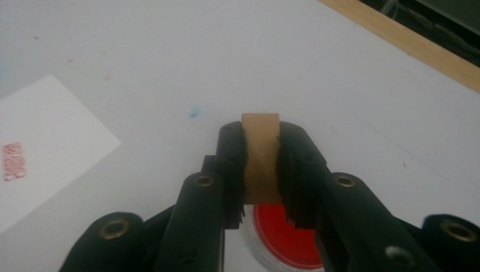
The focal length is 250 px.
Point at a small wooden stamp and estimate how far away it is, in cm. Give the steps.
Pixel: (258, 159)
Edges: (260, 113), (263, 202)
Span in pixels = √((263 − 260)² + (202 − 113)²) = 89 px
Physical span ≈ 3.5 cm
Distance from the camera = focal length × physical span ÷ span in pixels = 250 × 3.5 ÷ 89 = 9.8 cm
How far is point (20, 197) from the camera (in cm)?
17.7
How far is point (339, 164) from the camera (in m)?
0.23
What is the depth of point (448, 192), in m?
0.23
